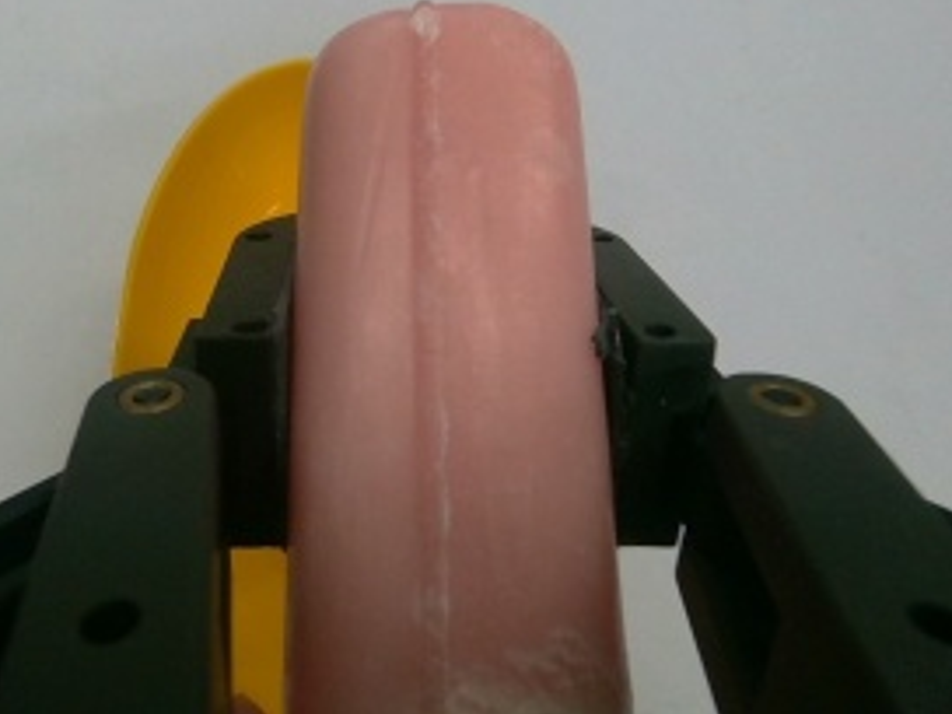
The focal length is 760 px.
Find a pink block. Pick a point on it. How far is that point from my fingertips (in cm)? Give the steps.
Where the fingertips would meet: at (408, 265), depth ≈ 10.8 cm
Pink block: at (453, 554), depth ≈ 7.0 cm
Ahead = object depth - fingertip depth = 7.0 - 10.8 = -3.8 cm
Right of the fingertips ≈ 0.3 cm
Down from the fingertips ≈ 2.8 cm
Straight-line distance = sqrt(ahead^2 + right^2 + down^2) = sqrt((-3.8)^2 + 0.3^2 + 2.8^2) = 4.7 cm
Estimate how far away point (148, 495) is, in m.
0.064
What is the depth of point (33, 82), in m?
0.195
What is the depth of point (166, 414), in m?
0.075
